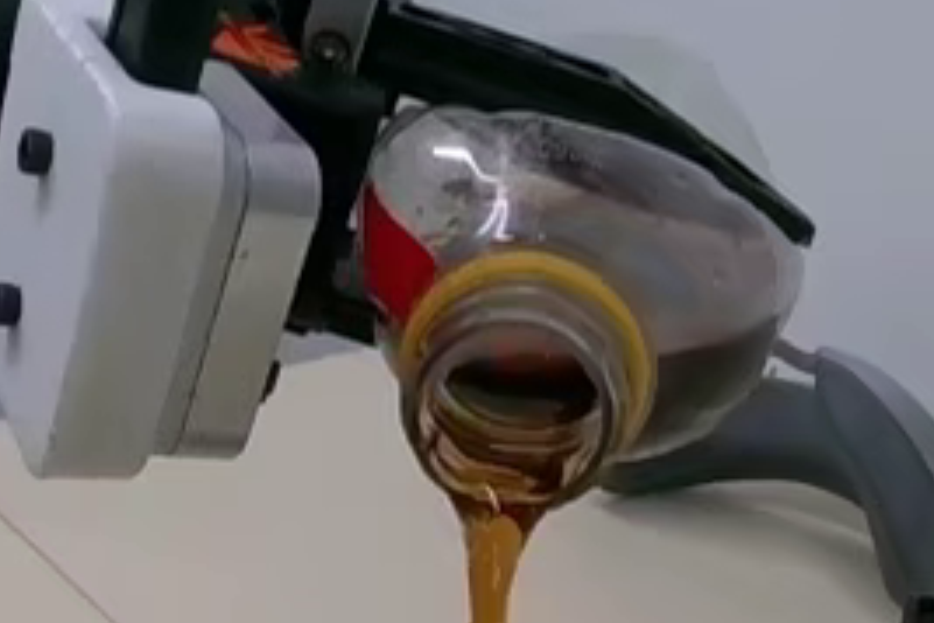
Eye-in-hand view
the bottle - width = 6 cm
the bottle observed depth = 16 cm
